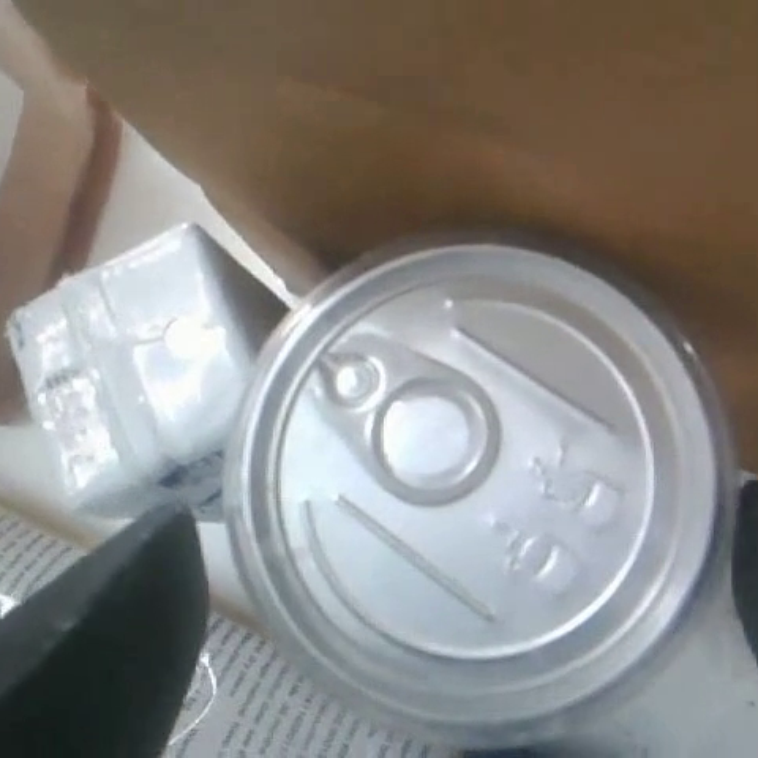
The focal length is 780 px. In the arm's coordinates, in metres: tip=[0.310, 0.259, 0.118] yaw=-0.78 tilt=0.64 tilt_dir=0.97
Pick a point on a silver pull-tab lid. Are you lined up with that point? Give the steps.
Silver pull-tab lid: at (469, 490)
Where the gripper would land if lowered straight down: (461, 565)
Error right in the image: about 0.002 m
Error up in the image: about 0.011 m
Image right, in the arm's axes = (cos(yaw), sin(yaw)) = (cos(-0.78), sin(-0.78)) = (0.711, -0.703)
Image up, in the arm's axes = (-sin(yaw), cos(yaw)) = (0.703, 0.711)
Move = error right * image right + error up * image up = 0.002 * (0.711, -0.703) + 0.011 * (0.703, 0.711) = (0.009, 0.006) m
Target = tip + move = (0.310, 0.259) + (0.009, 0.006) = (0.319, 0.265) m
Length of the move = sqrt(0.009^2 + 0.006^2) = 0.011 m
Lined up (within 0.02 m)? 0.011 < 0.02, so yes
